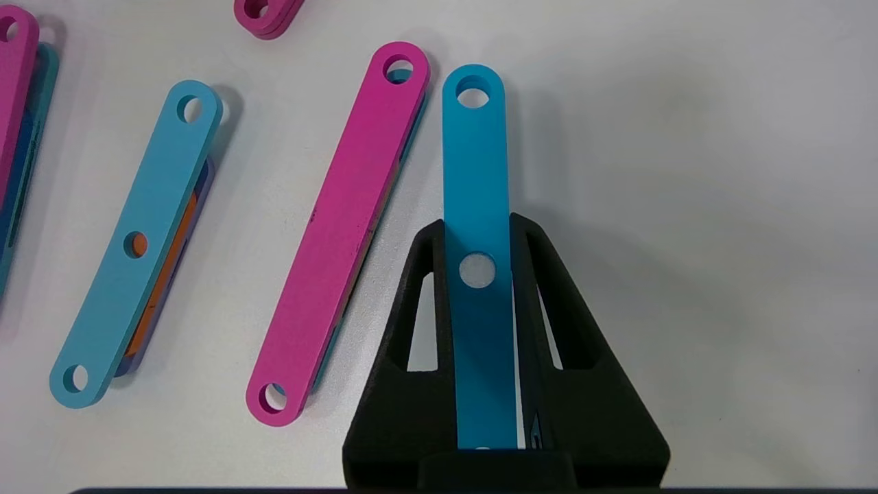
How long is the pink bar seen at (361, 175) physically? about 13.0 cm
For a two-finger grasp, how wide is the pink bar seen at (361, 175)? about 2.1 cm
